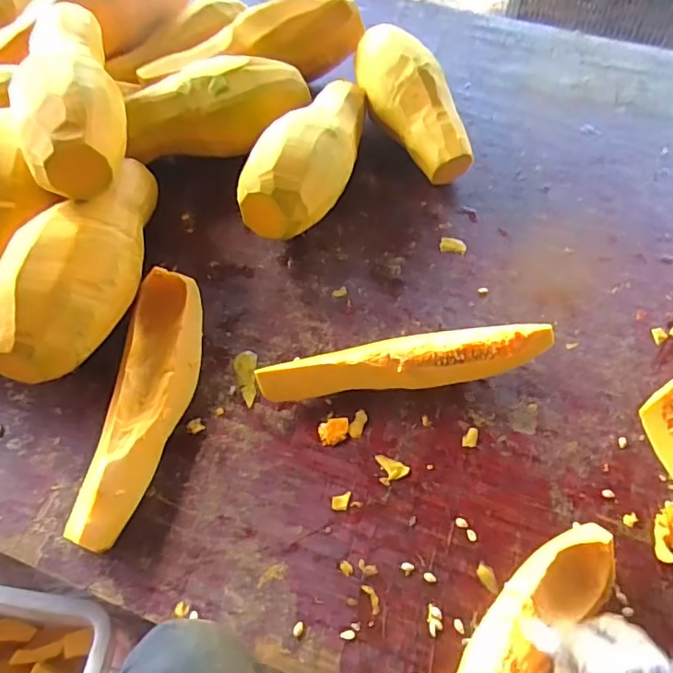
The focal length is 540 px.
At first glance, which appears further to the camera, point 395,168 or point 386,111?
point 395,168

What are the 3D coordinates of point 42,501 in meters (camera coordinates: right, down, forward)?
(-0.298, 0.167, 0.548)

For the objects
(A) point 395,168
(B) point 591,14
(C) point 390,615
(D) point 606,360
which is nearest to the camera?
(C) point 390,615

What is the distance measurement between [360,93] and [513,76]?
11.98 inches

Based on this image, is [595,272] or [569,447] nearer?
[569,447]

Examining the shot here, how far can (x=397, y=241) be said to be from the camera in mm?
724

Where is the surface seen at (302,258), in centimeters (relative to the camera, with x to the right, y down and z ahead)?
(-4.4, -10.2, 70.6)

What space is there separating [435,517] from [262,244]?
40.1 cm

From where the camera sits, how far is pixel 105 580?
1.681ft

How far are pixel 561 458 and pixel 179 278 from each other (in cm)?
47.0

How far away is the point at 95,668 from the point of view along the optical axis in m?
0.52

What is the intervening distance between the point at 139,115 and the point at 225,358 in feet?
1.07

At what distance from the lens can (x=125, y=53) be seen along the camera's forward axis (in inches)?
31.44

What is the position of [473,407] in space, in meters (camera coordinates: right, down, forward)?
(0.153, 0.080, 0.604)

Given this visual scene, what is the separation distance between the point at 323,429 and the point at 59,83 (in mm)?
451

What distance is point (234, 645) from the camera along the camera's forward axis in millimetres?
434

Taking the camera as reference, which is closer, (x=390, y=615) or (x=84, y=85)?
(x=390, y=615)

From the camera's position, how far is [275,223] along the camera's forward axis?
2.101 feet

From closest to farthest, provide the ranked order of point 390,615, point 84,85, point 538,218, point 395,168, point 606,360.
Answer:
1. point 390,615
2. point 84,85
3. point 606,360
4. point 538,218
5. point 395,168

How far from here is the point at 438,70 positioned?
29.07 inches

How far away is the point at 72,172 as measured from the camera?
1.840 feet

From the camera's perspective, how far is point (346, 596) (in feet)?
1.68

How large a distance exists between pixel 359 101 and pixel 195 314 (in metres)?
0.38
